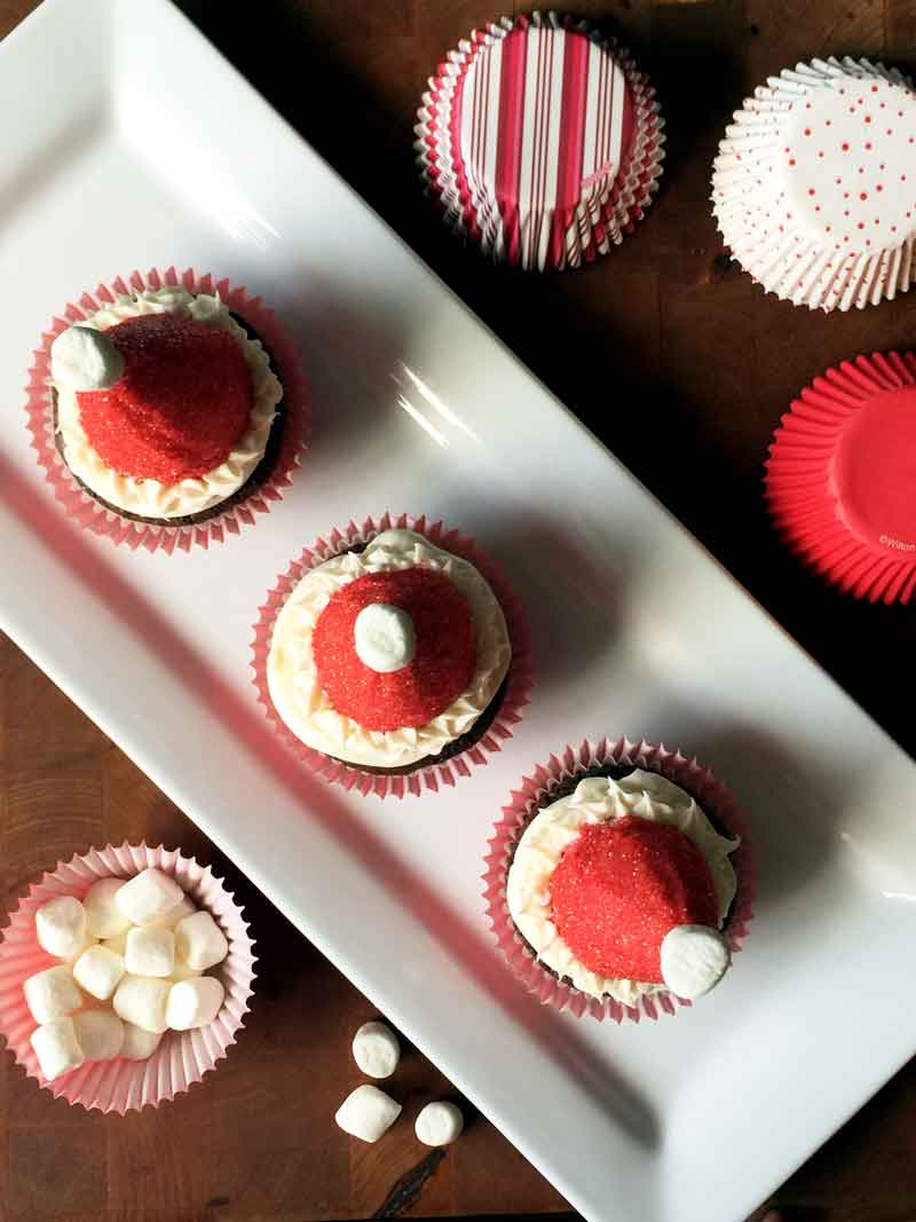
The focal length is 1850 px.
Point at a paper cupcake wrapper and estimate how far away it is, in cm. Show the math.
Pixel: (234, 510)
Endpoints: (53, 486), (294, 351)
Size in pixels = √((294 − 53)² + (486 − 351)²) = 276 px
Physical size ≈ 7.1 cm
Depth = focal length × physical size / size in pixels = 1850 × 7.1 / 276 = 47.6 cm
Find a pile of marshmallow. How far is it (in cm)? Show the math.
Pixel: (121, 971)
Endpoints: (36, 1050), (195, 908)
Size in pixels = √((195 − 36)² + (1050 − 908)²) = 213 px
Physical size ≈ 5.6 cm
Depth = focal length × physical size / size in pixels = 1850 × 5.6 / 213 = 48.6 cm
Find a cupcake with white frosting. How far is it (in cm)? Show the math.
Pixel: (620, 881)
Endpoints: (609, 1016), (629, 744)
Size in pixels = √((629 − 609)² + (1016 − 744)²) = 273 px
Physical size ≈ 6.5 cm
Depth = focal length × physical size / size in pixels = 1850 × 6.5 / 273 = 44.0 cm
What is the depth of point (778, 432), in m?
0.491
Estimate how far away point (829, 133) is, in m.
0.464
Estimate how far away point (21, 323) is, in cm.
48.5
